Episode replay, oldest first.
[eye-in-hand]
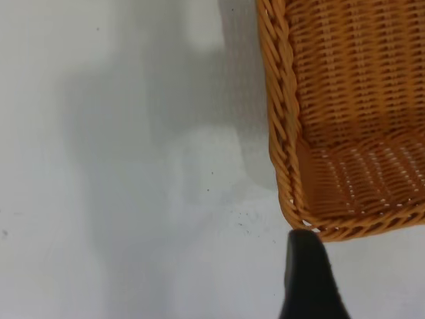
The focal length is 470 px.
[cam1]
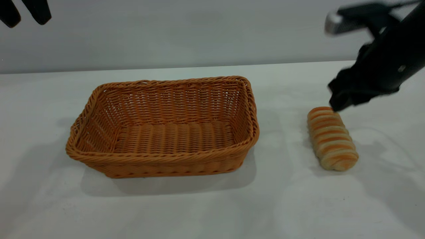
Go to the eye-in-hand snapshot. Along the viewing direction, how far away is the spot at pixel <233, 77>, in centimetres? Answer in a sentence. The spot at pixel <233, 77> has a depth from the camera of 37.0 centimeters.
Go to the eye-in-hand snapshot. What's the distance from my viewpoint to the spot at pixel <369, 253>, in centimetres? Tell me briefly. The spot at pixel <369, 253> sits 42.9 centimeters from the camera.
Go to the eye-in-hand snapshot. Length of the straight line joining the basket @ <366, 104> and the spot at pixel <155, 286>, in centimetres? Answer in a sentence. The distance separating the basket @ <366, 104> and the spot at pixel <155, 286> is roughly 23.5 centimeters.
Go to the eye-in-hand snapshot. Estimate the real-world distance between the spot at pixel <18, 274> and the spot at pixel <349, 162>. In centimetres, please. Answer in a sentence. The distance separating the spot at pixel <18, 274> and the spot at pixel <349, 162> is roughly 28.3 centimeters.
